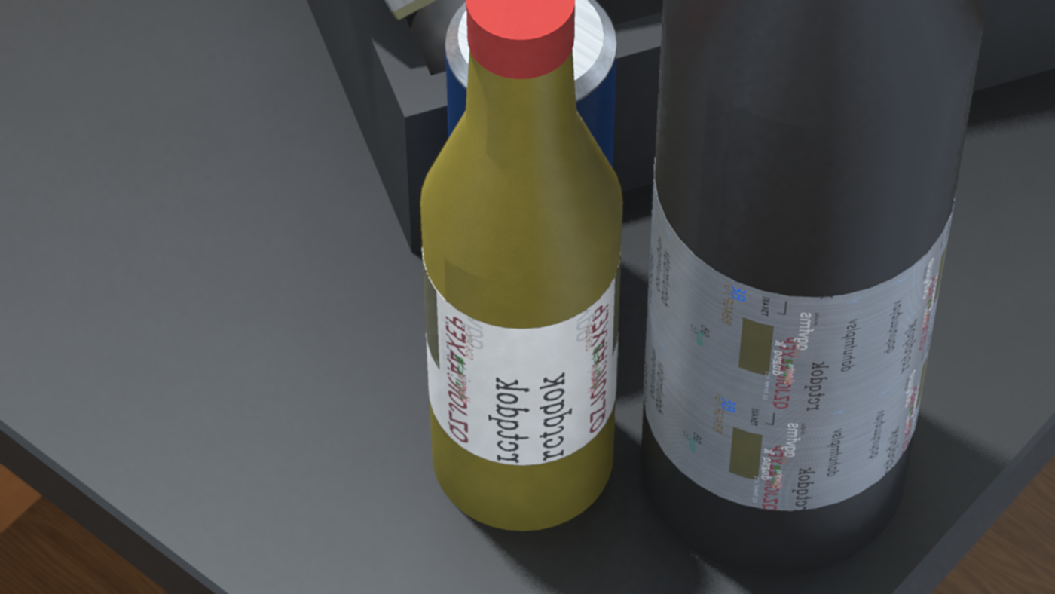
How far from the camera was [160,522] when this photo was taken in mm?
1086

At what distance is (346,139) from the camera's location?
3.862 ft

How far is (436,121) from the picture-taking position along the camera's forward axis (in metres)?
1.09

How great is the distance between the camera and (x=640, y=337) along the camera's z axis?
3.701 feet

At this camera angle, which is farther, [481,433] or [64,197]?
[64,197]

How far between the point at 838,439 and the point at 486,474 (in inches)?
4.66

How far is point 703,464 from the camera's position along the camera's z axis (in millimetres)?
1036

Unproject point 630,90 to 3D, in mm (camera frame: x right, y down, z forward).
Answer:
(35, -69, 1118)

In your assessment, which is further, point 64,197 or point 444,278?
point 64,197

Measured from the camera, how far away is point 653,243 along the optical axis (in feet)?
3.25

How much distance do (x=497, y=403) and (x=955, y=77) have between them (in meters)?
0.20

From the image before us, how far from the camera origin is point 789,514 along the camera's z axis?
1.04 m

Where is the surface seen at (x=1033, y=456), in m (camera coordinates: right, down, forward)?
(0.169, 0.053, 1.112)

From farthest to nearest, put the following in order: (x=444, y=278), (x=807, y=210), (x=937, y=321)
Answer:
(x=937, y=321) > (x=444, y=278) > (x=807, y=210)

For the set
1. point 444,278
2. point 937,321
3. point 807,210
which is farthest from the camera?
point 937,321

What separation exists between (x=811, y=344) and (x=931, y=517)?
5.60 inches

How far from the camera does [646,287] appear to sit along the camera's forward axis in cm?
114.0

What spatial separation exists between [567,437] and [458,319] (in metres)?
0.07

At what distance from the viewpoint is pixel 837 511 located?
1048 mm

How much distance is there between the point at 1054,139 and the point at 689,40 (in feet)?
1.04

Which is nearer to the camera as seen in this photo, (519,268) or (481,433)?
(519,268)

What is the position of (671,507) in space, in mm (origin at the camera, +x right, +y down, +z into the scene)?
(46, 68, 1073)
